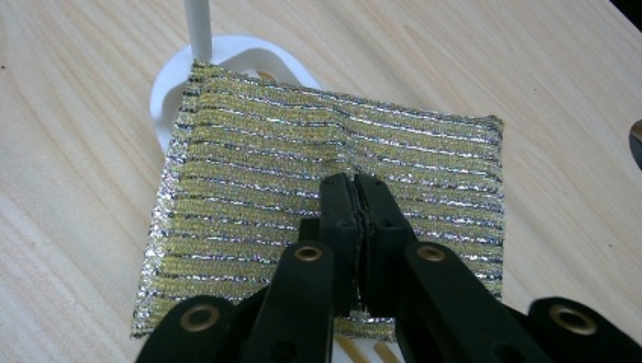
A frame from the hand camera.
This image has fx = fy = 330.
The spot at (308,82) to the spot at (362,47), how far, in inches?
Best guess: 2.9 in.
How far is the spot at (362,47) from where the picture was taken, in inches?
Roughly 7.2 in.
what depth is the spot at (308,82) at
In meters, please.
Approximately 0.124 m.
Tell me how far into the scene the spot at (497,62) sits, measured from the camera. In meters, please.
0.205 m.
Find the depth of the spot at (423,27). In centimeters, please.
Depth: 19.8 cm.
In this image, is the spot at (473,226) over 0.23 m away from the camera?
No.
